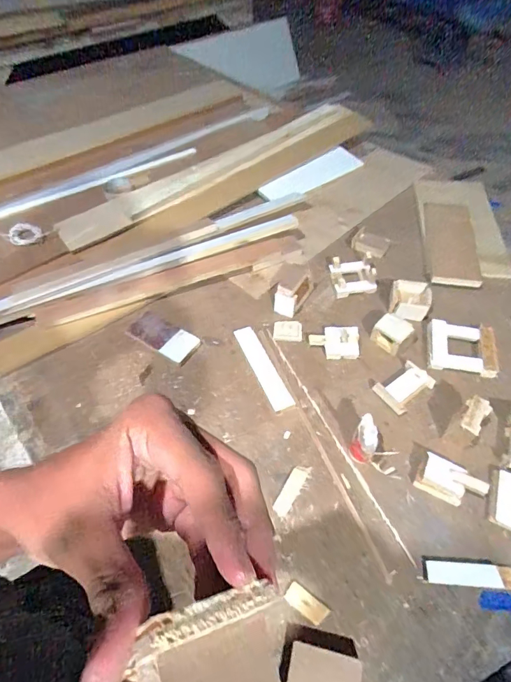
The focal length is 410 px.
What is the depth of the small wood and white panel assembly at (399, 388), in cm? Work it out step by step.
Endpoints: (384, 403), (422, 369)
Actual size ≈ 9.2 cm
Size in pixels = √((422 - 384)² + (403 - 369)²) = 51 px
Distance from the camera = focal length · actual size / size in pixels = 410 · 9.2 / 51 = 74.0 cm
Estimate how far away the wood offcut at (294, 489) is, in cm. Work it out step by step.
Endpoints: (304, 467), (277, 515)
Actual size ≈ 8.9 cm
Size in pixels = √((304 - 277)² + (515 - 467)²) = 55 px
Distance from the camera = focal length · actual size / size in pixels = 410 · 8.9 / 55 = 66.3 cm
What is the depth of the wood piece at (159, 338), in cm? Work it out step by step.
Endpoints: (133, 321), (192, 354)
Actual size ≈ 14.0 cm
Size in pixels = √((192 - 133)² + (354 - 321)²) = 68 px
Distance from the camera = focal length · actual size / size in pixels = 410 · 14.0 / 68 = 84.4 cm
